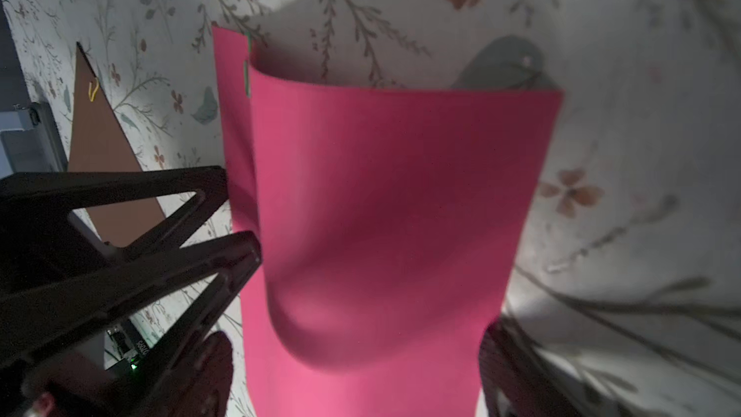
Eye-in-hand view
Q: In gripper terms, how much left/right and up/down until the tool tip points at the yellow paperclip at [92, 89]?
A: Left by 205 mm and up by 20 mm.
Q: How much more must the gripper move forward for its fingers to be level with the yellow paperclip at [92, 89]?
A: 185 mm.
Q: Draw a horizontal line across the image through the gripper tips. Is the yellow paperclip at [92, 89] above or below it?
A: Above.
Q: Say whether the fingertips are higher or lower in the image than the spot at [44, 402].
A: Higher.
